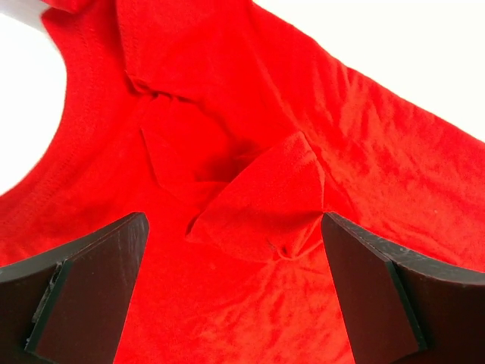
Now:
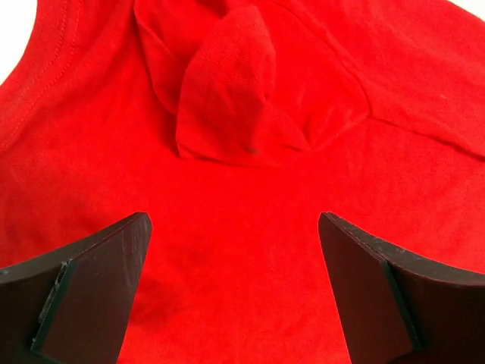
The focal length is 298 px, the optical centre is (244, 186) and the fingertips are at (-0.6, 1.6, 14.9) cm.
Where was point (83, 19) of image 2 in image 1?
[95, 132]
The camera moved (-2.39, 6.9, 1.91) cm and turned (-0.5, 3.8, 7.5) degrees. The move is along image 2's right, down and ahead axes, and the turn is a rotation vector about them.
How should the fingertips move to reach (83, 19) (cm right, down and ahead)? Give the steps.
Same point in image 1: (95, 132)
Lens distortion: small
With the camera's turn undone = (95, 132) rotated by (0.5, -3.8, -7.5) degrees = (63, 149)
Shift in y = 149 - 19 = 130 px
Pixels from centre = 149 - 186 = -37 px
Depth = (focal length × move down - pixels from centre × move ahead) / shift = (298 × 6.9 - (-37) × 1.91) / 130 = (2056.2 - (-70.67)) / 130 = 2126.87 / 130 = 16.4 cm
Right of the camera ≈ -9.0 cm
Down from the camera ≈ -9.3 cm
From the fingertips = (right, down, depth) - fingertips = (-9.0, -9.3, 16.4) - (-0.6, 1.6, 14.9) = (-8.4, -10.9, 1.5) cm
Would closing now pinch that exact spot? no
